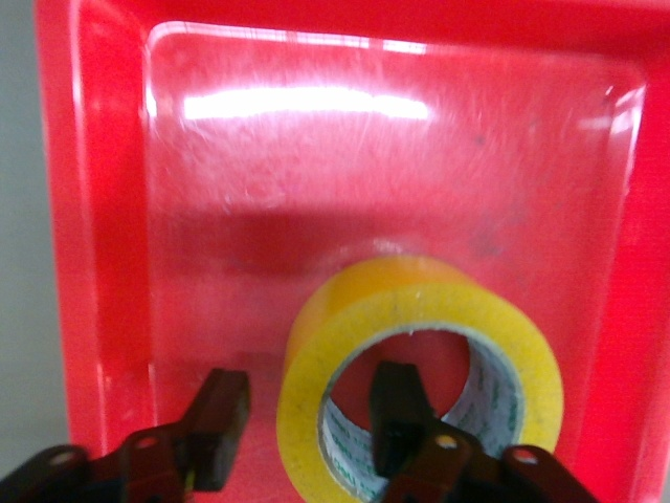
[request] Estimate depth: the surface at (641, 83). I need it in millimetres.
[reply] 178 millimetres
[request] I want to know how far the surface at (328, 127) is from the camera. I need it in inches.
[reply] 6.9 inches
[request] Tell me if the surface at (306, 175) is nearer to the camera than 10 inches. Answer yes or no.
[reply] yes
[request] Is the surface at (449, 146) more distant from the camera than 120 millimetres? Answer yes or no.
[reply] yes
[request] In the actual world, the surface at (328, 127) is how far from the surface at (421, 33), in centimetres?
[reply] 5.4 centimetres
